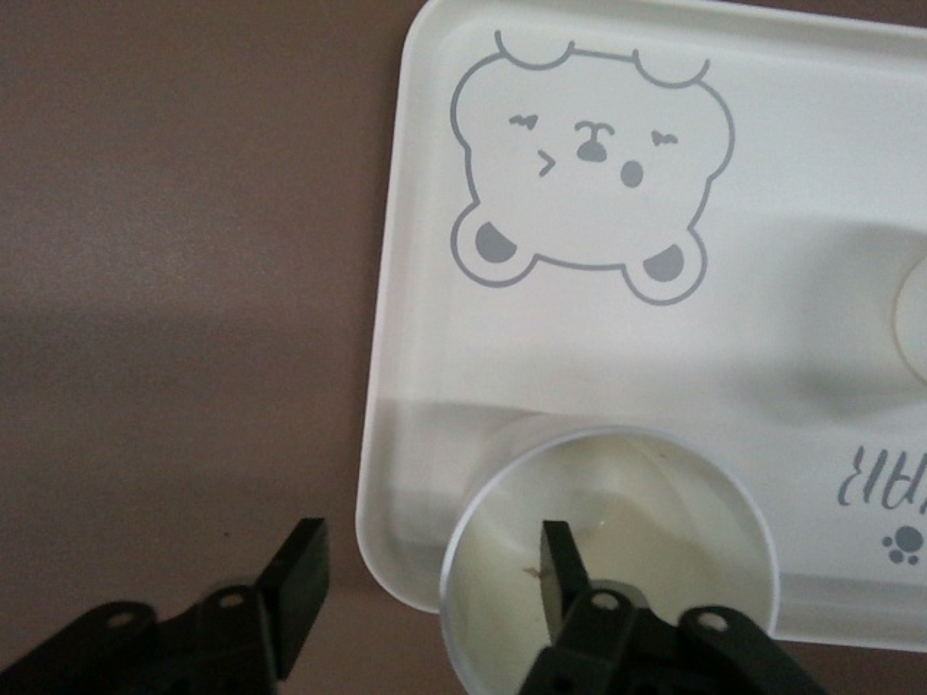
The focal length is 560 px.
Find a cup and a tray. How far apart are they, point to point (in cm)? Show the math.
Cup: at (664, 524), depth ~ 17.4 cm
Tray: at (658, 209), depth ~ 20.4 cm
Offset in the image plane ~ 10.6 cm
Depth offset = 20.4 - 17.4 = 3.0 cm
Total distance = sqrt(offset in the image plane**2 + depth offset**2) = sqrt(10.6**2 + 3.0**2) = 11.0 cm
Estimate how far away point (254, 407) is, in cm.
20.4
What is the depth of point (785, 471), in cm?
21.1
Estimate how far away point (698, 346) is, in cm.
20.7
